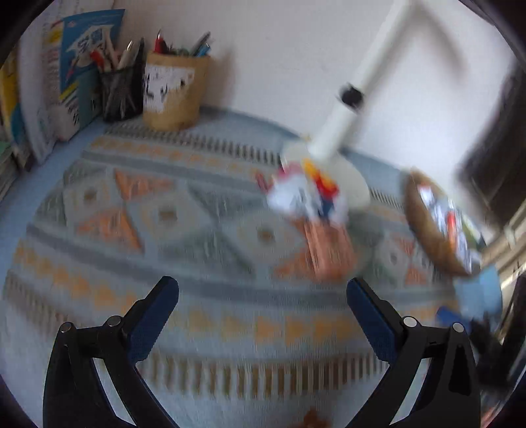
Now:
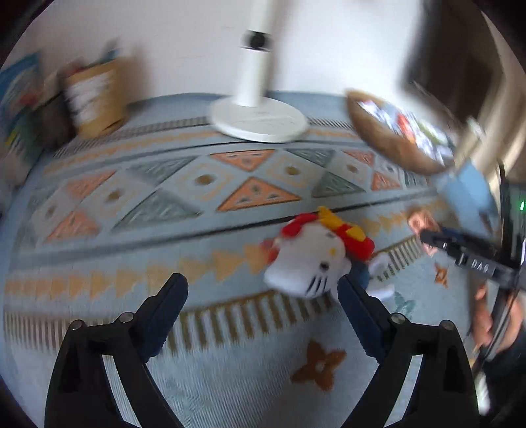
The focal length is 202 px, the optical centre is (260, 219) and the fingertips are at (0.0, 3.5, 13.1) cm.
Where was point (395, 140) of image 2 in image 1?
[439, 238]
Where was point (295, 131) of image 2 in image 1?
[357, 204]
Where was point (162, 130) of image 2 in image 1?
[231, 153]
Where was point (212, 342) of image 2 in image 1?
[234, 394]
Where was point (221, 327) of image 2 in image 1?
[245, 385]
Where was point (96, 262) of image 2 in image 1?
[136, 284]
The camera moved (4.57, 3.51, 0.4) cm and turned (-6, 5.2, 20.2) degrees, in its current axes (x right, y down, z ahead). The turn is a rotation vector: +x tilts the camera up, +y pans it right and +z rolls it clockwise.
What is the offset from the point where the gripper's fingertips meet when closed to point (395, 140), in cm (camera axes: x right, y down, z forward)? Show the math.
Match in image 1: (439, 238)
Lens distortion: too large to triangulate
Depth by eye ≈ 23.1 cm
Right of the camera ≈ 19.7 cm
Down from the camera ≈ -11.6 cm
From the fingertips = (right, down, depth) − fingertips = (19.7, -11.6, 23.1) − (0.0, 3.5, 13.1) = (19.7, -15.1, 10.0) cm
Is that point where the fingertips would close? no
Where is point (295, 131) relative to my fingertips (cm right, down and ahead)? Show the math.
Match in image 1: (357, 204)
Lens distortion: too large to triangulate
Depth by eye ≈ 26.7 cm
Right of the camera ≈ 5.0 cm
Down from the camera ≈ -12.7 cm
From the fingertips = (right, down, depth) − fingertips = (5.0, -12.7, 26.7) − (0.0, 3.5, 13.1) = (5.0, -16.2, 13.6) cm
Is that point where the fingertips would close? no
